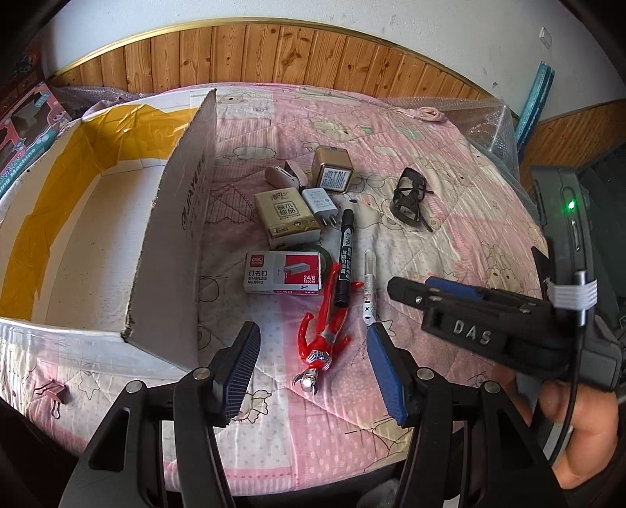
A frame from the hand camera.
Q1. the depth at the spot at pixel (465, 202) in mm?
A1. 400 mm

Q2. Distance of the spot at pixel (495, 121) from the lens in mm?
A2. 626 mm

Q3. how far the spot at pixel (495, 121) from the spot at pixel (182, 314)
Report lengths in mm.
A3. 1143 mm

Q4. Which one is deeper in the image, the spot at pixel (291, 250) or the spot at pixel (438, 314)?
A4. the spot at pixel (291, 250)

